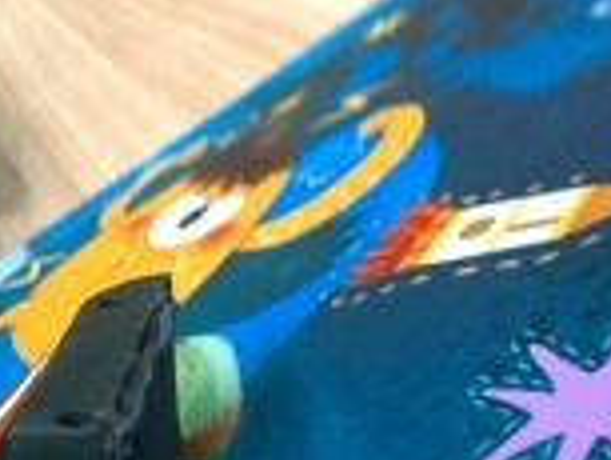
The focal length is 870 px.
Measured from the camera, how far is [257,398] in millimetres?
125

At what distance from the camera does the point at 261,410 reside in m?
0.120

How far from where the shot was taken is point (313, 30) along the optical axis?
0.897 feet

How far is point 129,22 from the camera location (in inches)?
12.38

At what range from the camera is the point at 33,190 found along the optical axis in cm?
27.5

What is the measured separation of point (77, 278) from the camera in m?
0.214
